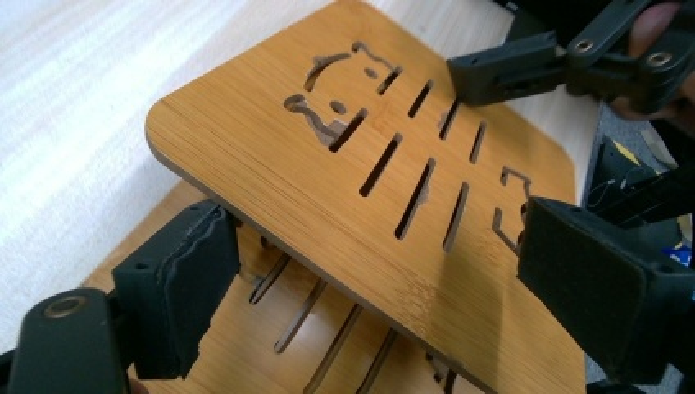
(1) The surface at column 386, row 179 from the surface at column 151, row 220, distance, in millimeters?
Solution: approx. 80 millimeters
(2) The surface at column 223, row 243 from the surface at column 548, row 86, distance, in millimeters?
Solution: approx. 136 millimeters
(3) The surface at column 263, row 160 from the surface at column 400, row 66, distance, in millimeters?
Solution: approx. 93 millimeters
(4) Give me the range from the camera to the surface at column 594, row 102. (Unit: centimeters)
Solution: approx. 21.2 centimeters
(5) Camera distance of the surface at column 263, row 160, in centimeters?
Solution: approx. 9.4 centimeters
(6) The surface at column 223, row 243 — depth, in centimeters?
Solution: approx. 8.5 centimeters
